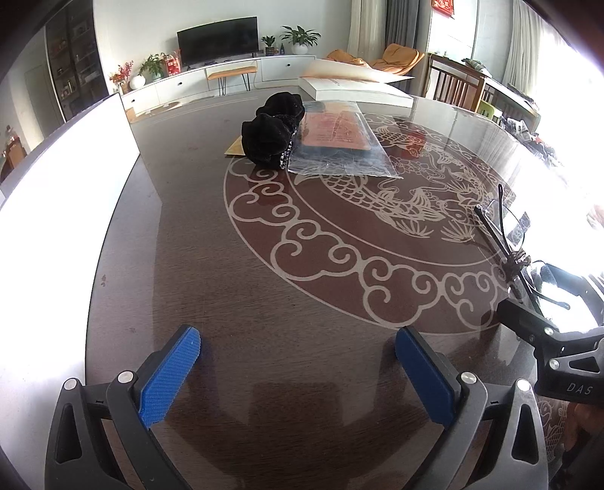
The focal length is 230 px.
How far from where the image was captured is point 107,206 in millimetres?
192

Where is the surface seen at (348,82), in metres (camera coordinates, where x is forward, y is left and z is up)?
(0.404, -0.117, 0.394)

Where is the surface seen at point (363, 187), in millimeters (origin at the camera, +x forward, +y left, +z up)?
(215, -66, 70)

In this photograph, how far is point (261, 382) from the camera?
0.389 feet

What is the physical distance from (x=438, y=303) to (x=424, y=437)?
9.4 cm

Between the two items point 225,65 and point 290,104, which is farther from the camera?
point 225,65

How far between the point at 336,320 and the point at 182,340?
0.301 feet

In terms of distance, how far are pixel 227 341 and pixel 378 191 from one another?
0.187m

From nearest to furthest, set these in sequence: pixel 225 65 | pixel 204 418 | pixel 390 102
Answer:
pixel 204 418
pixel 390 102
pixel 225 65

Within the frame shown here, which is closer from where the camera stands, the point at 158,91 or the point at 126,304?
the point at 126,304

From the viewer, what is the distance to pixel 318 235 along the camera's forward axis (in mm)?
180

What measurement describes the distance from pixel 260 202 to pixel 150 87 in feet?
12.450

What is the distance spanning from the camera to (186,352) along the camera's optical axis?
0.342ft

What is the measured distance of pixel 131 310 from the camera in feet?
0.458

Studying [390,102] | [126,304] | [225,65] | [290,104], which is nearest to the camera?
[126,304]

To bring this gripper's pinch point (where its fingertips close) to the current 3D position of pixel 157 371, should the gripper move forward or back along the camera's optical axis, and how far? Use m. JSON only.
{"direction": "back", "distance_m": 0.057}

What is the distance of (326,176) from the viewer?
22.6 centimetres

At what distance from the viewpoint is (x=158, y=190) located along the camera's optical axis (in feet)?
0.716

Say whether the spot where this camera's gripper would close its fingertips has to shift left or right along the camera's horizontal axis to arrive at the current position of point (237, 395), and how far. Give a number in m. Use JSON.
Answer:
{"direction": "left", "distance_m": 0.034}

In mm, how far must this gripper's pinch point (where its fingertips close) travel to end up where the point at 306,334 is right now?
15

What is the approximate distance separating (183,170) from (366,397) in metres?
0.281

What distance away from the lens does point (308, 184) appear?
217 mm

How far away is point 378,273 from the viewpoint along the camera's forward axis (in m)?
0.160

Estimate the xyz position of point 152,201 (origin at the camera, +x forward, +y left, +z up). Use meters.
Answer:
(0.208, 0.153, 0.059)

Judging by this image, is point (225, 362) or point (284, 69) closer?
point (225, 362)

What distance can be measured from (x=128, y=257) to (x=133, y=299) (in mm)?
46

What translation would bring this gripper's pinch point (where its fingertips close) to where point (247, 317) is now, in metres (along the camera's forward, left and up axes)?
(0.012, 0.031, -0.003)
